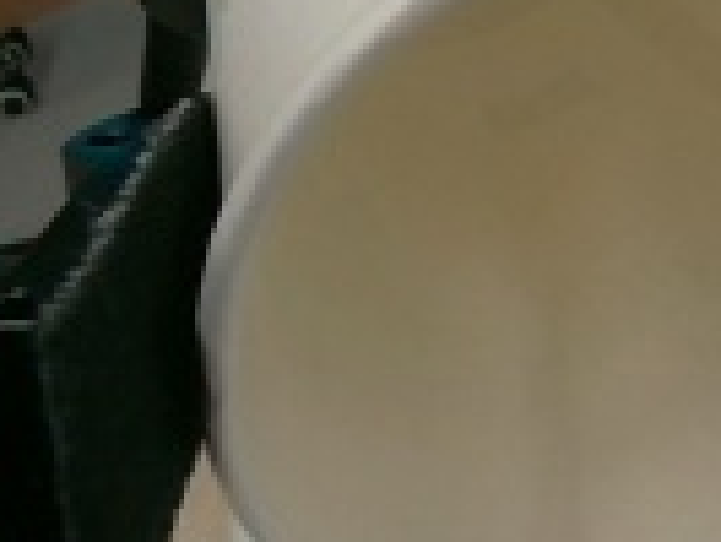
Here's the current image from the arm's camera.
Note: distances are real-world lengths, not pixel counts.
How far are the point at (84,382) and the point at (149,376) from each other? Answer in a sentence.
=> The vector from the point at (84,382) to the point at (149,376) has a length of 0.9 cm.
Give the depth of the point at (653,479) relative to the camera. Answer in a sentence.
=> The point at (653,479) is at a depth of 11.4 cm.
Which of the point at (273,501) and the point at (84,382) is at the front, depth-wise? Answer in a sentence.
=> Of the point at (84,382) and the point at (273,501), the one nearer the lens is the point at (84,382).
